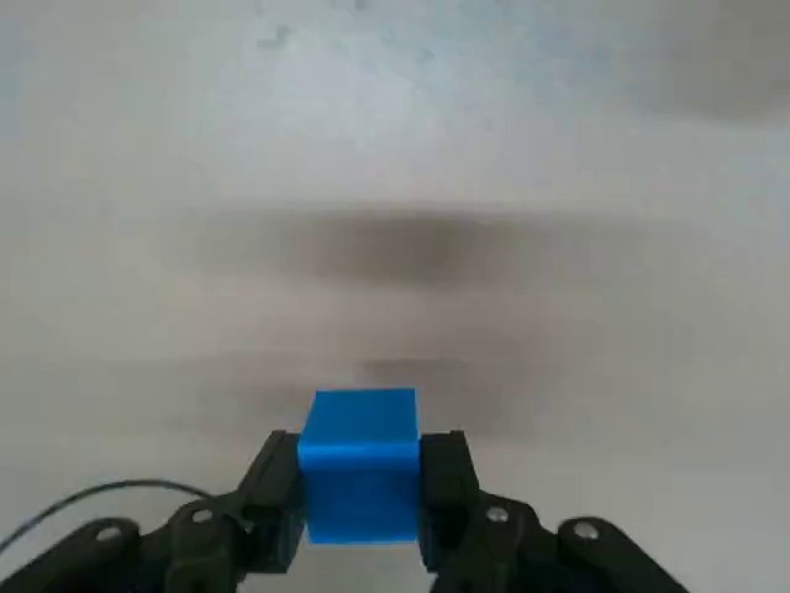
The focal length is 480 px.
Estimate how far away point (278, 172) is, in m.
0.20
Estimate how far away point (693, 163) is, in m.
0.20
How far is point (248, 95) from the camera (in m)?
0.19
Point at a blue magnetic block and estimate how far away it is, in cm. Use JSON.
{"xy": [354, 487], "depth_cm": 12.6}
